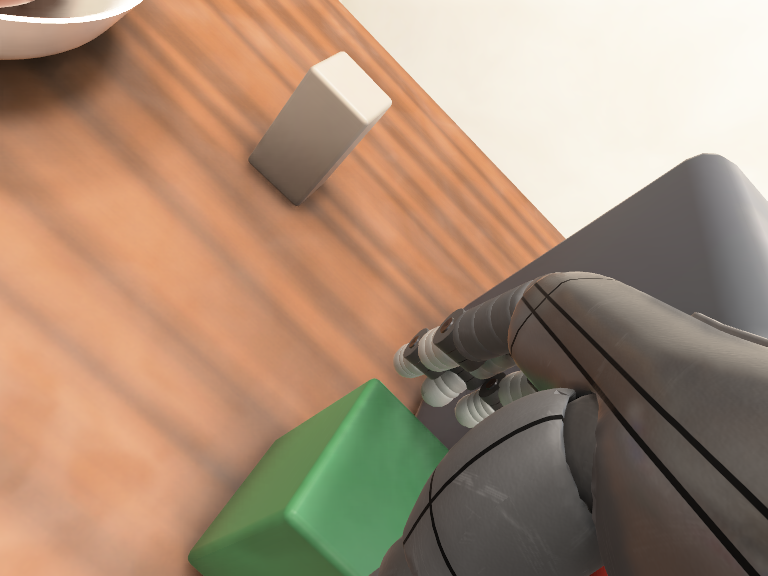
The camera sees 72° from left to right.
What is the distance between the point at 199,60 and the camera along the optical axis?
1.080 ft

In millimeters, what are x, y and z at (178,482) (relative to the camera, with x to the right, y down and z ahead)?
(-77, 73, 200)

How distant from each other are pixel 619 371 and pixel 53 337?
200mm

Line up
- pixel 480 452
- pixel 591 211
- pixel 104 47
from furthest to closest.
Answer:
pixel 591 211 > pixel 104 47 > pixel 480 452

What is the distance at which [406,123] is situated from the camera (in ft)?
1.50

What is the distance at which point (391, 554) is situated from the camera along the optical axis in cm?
9.1

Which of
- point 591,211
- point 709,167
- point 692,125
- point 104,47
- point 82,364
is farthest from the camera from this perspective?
point 591,211

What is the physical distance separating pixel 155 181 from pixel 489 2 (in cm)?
128.3

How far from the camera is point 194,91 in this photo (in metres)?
0.31

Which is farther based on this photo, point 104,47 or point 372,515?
point 104,47

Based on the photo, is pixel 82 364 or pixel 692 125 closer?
pixel 82 364

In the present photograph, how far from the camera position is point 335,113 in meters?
0.27

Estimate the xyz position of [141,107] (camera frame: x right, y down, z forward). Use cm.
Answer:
(-12.9, -9.6, 28.1)

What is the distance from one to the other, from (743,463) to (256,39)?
402 millimetres

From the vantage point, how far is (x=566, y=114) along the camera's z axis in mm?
1385

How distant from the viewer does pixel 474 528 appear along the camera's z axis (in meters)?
0.07

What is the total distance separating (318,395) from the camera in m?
0.26

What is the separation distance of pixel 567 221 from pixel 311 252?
4.527 feet

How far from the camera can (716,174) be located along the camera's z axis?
8.94 inches

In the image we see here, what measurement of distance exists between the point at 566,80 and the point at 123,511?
1.42 metres

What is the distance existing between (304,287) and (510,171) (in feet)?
4.41

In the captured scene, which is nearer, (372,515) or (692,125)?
(372,515)

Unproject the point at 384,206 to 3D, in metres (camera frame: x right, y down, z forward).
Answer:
(0.000, -0.058, 0.375)
